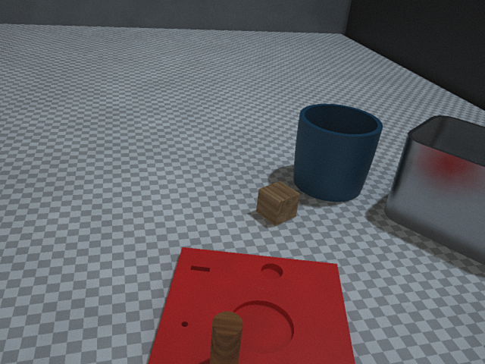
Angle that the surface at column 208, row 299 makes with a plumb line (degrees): 90 degrees
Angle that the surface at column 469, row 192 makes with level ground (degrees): 90 degrees
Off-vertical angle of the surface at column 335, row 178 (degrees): 4 degrees
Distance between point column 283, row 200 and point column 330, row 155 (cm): 6.6 centimeters
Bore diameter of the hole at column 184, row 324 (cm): 0.4 centimeters
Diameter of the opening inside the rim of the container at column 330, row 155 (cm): 7.1 centimeters
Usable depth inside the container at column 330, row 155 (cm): 7.1 centimeters
